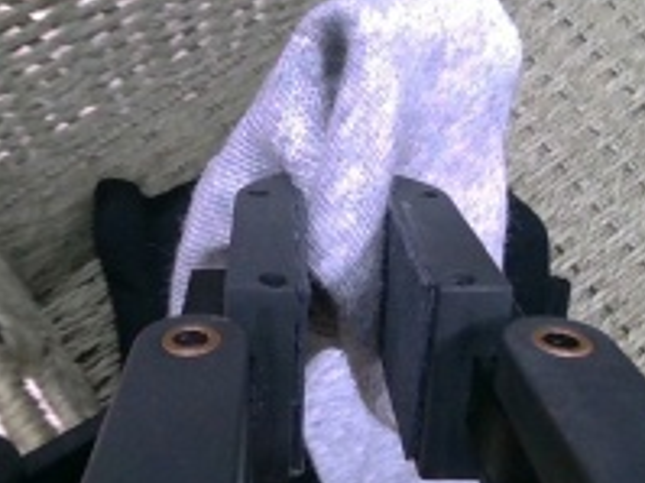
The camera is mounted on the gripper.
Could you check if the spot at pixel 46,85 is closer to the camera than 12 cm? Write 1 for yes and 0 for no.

0

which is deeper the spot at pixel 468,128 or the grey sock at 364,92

spot at pixel 468,128

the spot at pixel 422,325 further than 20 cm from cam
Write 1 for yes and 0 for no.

0

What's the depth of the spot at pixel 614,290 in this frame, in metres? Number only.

0.285

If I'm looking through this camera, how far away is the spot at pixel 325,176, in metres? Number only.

0.108

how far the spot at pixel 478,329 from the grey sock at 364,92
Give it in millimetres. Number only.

40

